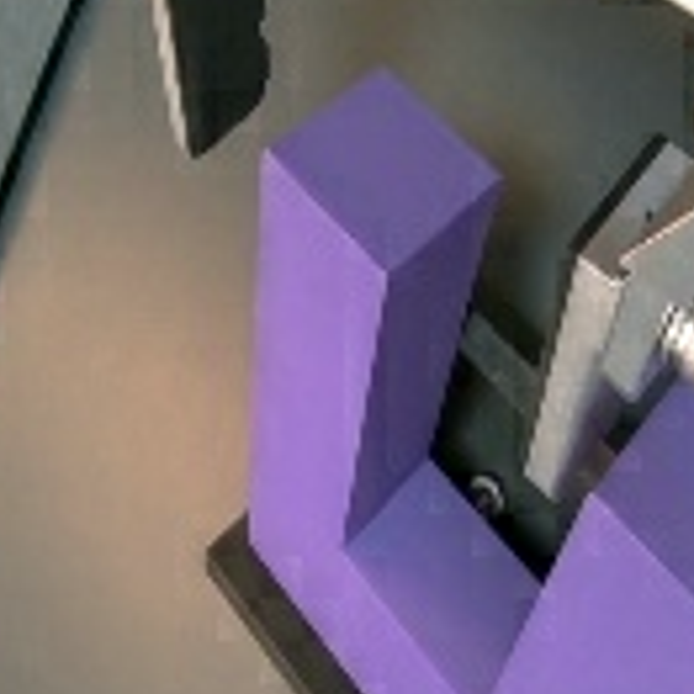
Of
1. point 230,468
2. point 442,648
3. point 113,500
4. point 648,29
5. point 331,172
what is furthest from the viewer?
point 113,500

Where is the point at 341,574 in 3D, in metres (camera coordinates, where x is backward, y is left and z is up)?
(-0.184, 0.001, -0.039)

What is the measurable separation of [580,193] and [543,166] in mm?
11

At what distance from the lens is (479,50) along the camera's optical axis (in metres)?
0.23

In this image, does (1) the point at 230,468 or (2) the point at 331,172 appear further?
(1) the point at 230,468

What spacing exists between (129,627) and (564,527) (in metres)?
0.15

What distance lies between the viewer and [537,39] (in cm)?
21.9

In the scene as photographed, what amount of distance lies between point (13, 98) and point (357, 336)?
0.20 meters

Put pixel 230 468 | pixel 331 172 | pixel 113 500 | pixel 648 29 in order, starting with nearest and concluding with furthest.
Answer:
pixel 331 172 < pixel 648 29 < pixel 230 468 < pixel 113 500

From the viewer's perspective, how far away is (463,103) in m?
0.23

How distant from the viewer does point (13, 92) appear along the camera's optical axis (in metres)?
0.29

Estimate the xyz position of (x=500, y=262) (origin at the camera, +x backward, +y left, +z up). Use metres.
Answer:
(-0.221, -0.040, 0.016)

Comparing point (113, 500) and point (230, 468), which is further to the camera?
point (113, 500)

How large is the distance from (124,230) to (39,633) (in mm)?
115

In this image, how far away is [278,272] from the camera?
15.5 centimetres

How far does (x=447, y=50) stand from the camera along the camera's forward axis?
0.23 metres

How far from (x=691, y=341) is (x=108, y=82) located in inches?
8.70

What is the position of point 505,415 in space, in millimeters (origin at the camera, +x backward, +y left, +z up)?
(-212, -40, -13)

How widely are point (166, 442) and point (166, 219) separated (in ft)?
0.18

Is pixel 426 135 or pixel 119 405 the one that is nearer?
pixel 426 135

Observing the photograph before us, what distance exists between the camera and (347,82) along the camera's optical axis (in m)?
0.24

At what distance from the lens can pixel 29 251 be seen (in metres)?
0.30

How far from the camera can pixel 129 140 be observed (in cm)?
28.2
